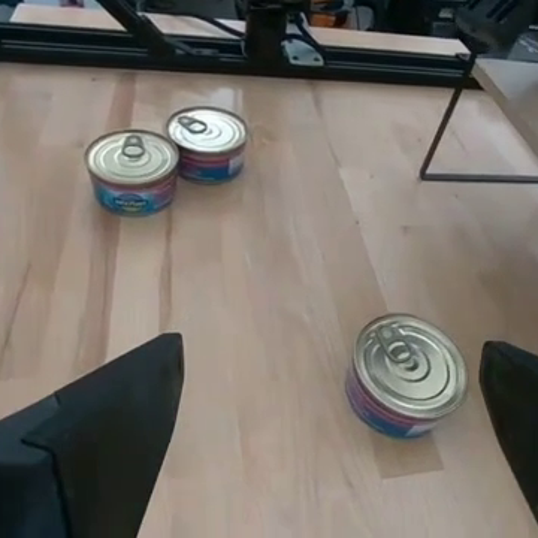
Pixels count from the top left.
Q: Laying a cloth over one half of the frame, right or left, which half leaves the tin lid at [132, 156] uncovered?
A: right
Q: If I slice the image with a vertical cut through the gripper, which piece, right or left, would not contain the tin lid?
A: right
